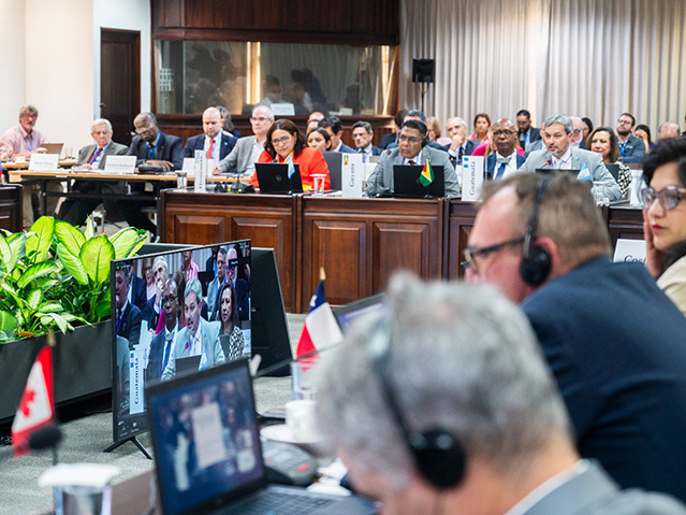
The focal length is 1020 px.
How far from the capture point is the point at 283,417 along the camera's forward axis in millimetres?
2270

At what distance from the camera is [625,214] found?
21.6ft

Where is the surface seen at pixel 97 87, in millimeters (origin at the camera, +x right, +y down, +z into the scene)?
(-3143, -2168, 12978)

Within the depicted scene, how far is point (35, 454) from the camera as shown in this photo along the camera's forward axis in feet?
13.3

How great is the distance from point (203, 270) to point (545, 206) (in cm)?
243

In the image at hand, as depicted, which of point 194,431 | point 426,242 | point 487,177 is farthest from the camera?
point 487,177

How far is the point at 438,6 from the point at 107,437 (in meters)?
11.4

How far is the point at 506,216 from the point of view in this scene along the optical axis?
5.44ft

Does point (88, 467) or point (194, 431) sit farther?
point (194, 431)

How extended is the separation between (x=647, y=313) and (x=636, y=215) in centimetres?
518

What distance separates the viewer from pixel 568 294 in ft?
5.15

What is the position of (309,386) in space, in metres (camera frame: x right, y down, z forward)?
(-0.07, 0.26, 2.09)

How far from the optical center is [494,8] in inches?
562

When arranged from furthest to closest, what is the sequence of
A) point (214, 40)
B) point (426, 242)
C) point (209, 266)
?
point (214, 40)
point (426, 242)
point (209, 266)

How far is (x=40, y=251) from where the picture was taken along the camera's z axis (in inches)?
168

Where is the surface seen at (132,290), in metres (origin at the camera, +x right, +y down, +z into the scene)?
(-0.76, 0.12, 3.67)

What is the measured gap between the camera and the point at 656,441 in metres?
1.48

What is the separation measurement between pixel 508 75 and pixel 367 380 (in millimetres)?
13949

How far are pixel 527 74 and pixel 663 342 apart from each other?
13138 millimetres

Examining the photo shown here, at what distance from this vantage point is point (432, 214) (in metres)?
6.91

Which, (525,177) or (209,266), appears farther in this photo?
(209,266)

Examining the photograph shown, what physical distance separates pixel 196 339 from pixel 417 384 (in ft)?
10.5

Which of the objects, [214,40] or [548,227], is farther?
[214,40]
